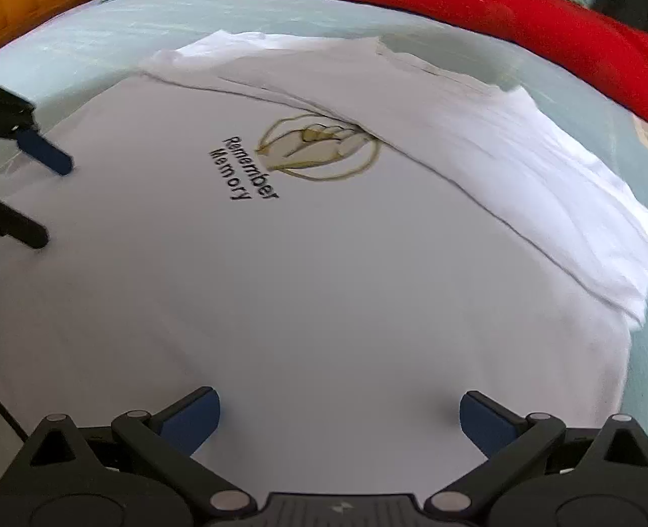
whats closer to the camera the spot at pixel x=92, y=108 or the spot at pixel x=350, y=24 the spot at pixel x=92, y=108
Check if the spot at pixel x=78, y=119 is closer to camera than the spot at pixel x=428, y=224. No.
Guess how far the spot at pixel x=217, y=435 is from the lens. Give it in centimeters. That's 13.1cm.
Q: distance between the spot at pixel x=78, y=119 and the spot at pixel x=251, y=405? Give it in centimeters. About 31.3cm.
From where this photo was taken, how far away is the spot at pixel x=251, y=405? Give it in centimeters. 13.9cm.
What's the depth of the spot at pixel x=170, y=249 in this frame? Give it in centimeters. I'd say 18.4cm.
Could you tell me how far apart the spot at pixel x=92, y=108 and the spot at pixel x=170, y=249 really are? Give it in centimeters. Around 22.5cm, point to point.
